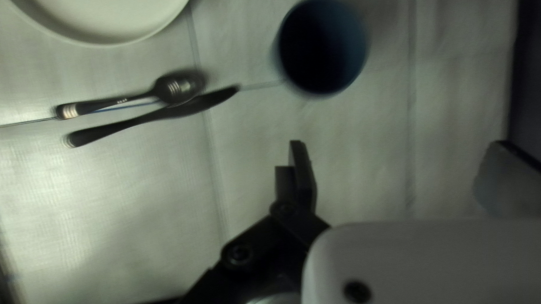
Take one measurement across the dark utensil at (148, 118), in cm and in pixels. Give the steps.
Physical size ≈ 23.5 cm
Opposite edges: (66, 142), (234, 93)
Size in pixels = sqrt((234 - 66)^2 + (142 - 93)^2) = 175 px
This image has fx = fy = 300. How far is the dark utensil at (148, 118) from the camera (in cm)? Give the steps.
Distance from the camera = focal length * physical size / size in pixels = 300 * 23.5 / 175 = 40.3 cm
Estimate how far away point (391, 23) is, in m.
0.424
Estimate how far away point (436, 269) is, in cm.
7.0
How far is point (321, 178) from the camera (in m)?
0.475
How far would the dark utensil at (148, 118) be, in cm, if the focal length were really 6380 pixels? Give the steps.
Distance from the camera = focal length * physical size / size in pixels = 6380 * 23.5 / 175 = 856.7 cm
